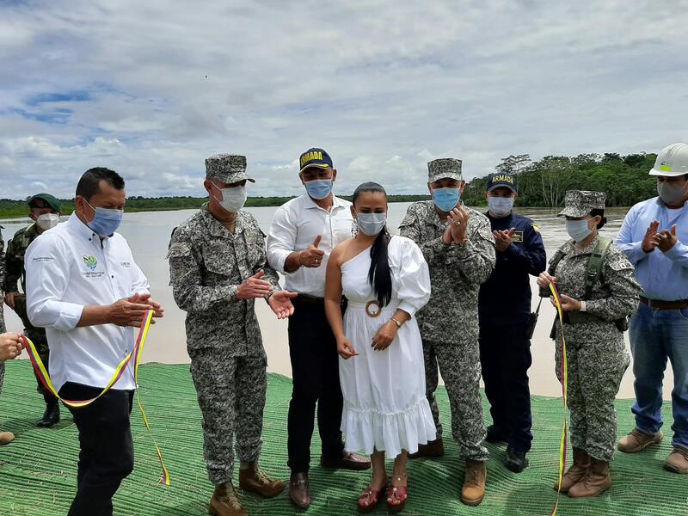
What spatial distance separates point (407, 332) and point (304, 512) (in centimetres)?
132

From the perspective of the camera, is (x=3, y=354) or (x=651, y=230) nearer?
(x=3, y=354)

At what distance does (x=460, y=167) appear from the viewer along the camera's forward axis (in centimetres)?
330

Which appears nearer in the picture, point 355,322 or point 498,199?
point 355,322

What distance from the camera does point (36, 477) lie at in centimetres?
364

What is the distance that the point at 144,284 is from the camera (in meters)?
2.95

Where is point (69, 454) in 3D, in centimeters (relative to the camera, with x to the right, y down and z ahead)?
(-221, 158, 398)

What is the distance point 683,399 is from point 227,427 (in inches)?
126

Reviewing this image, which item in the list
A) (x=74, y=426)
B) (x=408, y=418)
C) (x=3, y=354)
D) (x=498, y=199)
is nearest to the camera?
(x=3, y=354)

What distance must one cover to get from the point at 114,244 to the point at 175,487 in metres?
1.83

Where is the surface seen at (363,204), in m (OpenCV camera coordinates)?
(0.11, -0.32, 2.93)

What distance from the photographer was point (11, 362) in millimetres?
6633

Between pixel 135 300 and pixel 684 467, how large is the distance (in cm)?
373

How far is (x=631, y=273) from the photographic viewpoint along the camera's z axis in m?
3.07

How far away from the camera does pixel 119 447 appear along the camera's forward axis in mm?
2492

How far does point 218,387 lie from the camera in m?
2.99

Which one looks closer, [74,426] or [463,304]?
[463,304]

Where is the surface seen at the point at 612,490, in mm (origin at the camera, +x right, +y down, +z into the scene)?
(1759, 1522, 3246)

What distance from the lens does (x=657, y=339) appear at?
3643 millimetres

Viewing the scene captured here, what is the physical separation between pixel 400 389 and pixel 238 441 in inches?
46.7

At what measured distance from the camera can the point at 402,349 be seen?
2.93 meters

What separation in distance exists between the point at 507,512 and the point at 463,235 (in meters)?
1.73

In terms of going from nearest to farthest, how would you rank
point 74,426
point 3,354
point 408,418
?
point 3,354 → point 408,418 → point 74,426
